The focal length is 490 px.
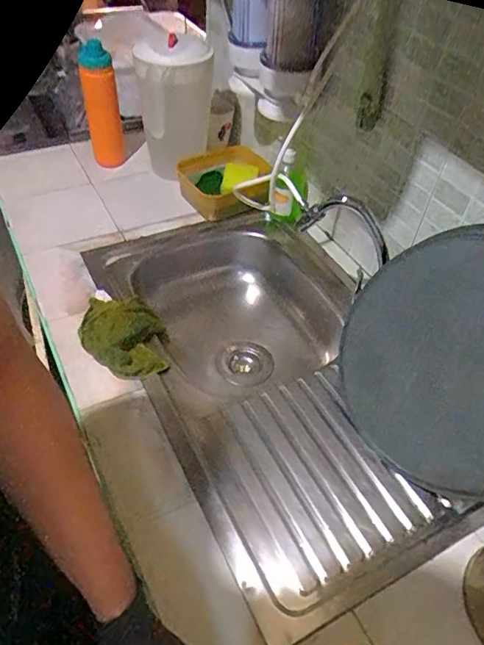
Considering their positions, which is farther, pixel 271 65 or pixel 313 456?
pixel 271 65

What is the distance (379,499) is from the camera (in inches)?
26.46

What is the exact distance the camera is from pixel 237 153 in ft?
3.970

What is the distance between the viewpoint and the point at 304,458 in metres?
0.710

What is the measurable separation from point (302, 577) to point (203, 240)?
0.753 metres

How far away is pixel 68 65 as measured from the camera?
1.351 meters

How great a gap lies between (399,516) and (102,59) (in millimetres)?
1030

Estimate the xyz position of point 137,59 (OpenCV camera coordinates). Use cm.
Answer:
(-20.3, -51.4, 96.4)

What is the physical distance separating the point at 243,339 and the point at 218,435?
355 millimetres

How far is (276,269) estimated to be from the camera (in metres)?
1.058

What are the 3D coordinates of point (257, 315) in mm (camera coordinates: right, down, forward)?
(34, -15, 1070)

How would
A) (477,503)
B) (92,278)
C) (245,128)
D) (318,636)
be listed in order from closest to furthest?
(318,636) → (477,503) → (92,278) → (245,128)

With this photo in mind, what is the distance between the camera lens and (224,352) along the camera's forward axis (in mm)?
1033

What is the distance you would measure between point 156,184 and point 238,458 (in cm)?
72.6

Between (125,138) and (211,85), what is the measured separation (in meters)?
0.236

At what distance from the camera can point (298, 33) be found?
31.08 inches

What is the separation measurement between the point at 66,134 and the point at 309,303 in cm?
85.2

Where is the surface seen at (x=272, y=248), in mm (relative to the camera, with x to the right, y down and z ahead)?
(65, -157, 1051)

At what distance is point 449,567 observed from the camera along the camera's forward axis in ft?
2.029

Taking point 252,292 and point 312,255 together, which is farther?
point 252,292

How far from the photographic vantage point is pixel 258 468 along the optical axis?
2.293 ft

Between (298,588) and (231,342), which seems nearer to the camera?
(298,588)

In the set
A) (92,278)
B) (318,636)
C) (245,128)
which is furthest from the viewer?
(245,128)
